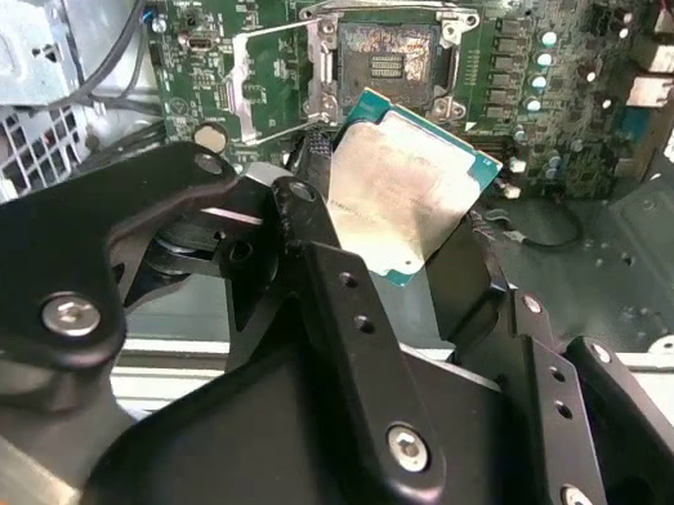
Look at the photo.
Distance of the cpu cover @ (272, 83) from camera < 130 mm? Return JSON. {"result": false}
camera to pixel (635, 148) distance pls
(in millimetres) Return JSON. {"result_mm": 310}
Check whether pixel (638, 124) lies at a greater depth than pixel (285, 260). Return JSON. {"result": true}
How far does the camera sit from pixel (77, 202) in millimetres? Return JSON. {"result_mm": 78}
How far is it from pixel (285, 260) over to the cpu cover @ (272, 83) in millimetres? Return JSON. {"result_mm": 244}
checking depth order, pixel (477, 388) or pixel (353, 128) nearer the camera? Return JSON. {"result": "pixel (477, 388)"}
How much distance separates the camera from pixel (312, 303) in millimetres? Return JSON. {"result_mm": 82}
